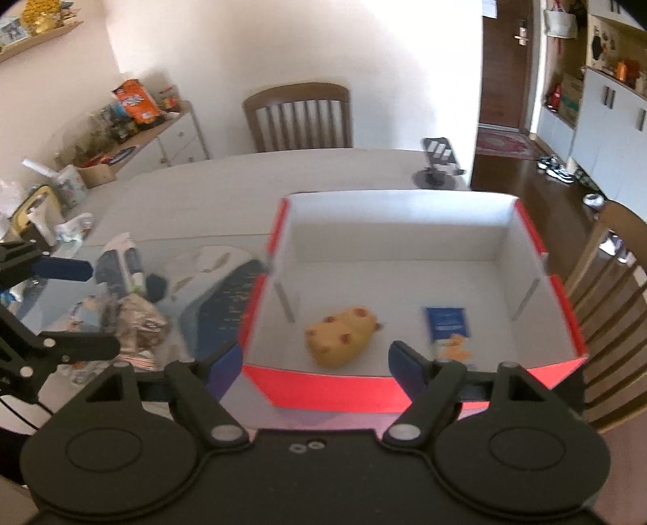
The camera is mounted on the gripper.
How much further from the lens than the surface at 261,55 is the surface at 193,122?
[1] 21.9 centimeters [2] 60.6 centimeters [3] 13.2 centimeters [4] 36.4 centimeters
=> 1
Compute the depth difference, the surface at 477,149 minus the surface at 166,315.
[1] 474.8 centimeters [2] 281.1 centimeters [3] 166.4 centimeters [4] 802.1 centimeters
=> 3
Where along the depth axis is the surface at 178,309, counting from the camera?
[1] 39.1 centimeters [2] 79.4 centimeters [3] 160.9 centimeters [4] 326.1 centimeters
=> 1
How far from the camera would you say the surface at 420,204 is?
[1] 32.3 centimeters [2] 110.2 centimeters [3] 73.2 centimeters [4] 48.6 centimeters
=> 1
How far into the scene is the surface at 360,355, counting from the camera?
[1] 31.0 centimeters [2] 8.0 centimeters [3] 15.7 centimeters [4] 61.2 centimeters
=> 1
Work out how far the surface at 360,355 is from the surface at 477,149.
[1] 243.1 centimeters [2] 429.7 centimeters
=> 1
What's the 3D distance the surface at 166,315 to the surface at 420,204?
[1] 36.4 centimeters [2] 79.8 centimeters [3] 16.6 centimeters
=> 1
